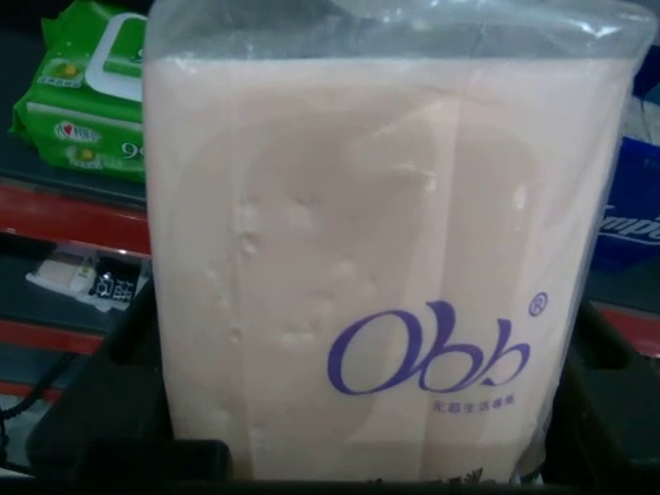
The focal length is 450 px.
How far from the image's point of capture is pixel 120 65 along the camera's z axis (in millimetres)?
286

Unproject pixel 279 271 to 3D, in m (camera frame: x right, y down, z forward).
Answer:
(-0.007, 0.003, 0.063)

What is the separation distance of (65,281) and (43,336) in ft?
0.311

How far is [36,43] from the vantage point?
366 millimetres

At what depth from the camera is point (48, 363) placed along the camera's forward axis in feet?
3.170

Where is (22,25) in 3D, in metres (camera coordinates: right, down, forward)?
(-0.261, -0.188, 0.367)

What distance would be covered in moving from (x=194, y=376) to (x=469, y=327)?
4.4 centimetres

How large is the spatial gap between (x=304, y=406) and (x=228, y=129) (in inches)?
1.73

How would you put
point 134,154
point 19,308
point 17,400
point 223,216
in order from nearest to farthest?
point 223,216 < point 134,154 < point 19,308 < point 17,400

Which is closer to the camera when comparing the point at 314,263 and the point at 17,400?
the point at 314,263

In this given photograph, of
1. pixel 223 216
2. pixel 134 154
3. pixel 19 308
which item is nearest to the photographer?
pixel 223 216

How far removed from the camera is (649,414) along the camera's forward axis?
0.242 ft

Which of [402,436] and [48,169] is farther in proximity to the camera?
[48,169]

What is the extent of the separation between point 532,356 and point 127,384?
0.220 feet

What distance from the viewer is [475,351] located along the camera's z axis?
0.070 metres

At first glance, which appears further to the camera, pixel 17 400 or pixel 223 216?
pixel 17 400

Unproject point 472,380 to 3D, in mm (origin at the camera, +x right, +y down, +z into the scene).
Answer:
(22, 21, 72)

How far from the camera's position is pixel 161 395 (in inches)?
2.93

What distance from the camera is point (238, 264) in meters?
0.063

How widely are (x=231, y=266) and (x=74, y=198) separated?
0.309 metres

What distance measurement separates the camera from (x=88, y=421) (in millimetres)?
68

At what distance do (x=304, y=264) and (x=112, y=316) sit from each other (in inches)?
27.99

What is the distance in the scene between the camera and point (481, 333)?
6.8 cm
